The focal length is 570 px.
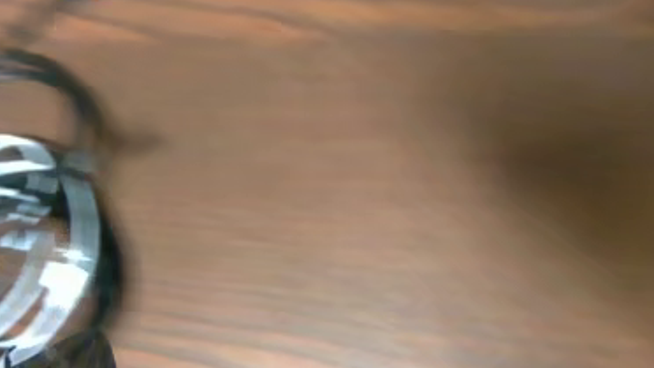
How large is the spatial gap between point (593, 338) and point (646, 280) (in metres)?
0.03

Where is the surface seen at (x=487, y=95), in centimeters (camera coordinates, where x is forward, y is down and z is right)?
(27.3, -4.3, 7.9)

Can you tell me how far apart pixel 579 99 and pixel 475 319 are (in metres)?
0.12

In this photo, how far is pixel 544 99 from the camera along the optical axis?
265 mm

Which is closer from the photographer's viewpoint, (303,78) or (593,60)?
(593,60)

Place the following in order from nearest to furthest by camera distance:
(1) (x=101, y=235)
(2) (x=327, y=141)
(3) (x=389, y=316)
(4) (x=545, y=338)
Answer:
(4) (x=545, y=338), (3) (x=389, y=316), (2) (x=327, y=141), (1) (x=101, y=235)

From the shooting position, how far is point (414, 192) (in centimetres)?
27.2

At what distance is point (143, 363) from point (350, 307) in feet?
0.35

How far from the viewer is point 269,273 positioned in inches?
11.10

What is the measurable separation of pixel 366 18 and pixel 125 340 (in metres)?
0.20

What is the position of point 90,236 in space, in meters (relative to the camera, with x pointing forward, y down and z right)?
(0.313, 0.027, -0.122)

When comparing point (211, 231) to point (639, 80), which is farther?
point (211, 231)

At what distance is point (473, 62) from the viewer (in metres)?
0.28

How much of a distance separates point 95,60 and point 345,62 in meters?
0.15

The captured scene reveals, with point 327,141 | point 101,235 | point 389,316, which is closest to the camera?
point 389,316

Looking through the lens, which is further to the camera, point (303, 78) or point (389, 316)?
point (303, 78)

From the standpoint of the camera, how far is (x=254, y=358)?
0.28 meters

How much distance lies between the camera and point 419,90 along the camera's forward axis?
0.28 meters

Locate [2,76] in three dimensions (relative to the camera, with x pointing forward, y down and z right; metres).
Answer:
(0.353, -0.063, -0.188)

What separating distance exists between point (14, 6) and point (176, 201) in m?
0.17

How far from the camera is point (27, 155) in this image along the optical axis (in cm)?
33.5

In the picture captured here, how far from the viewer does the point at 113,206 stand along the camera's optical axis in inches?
12.34

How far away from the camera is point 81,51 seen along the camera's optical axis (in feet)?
1.12
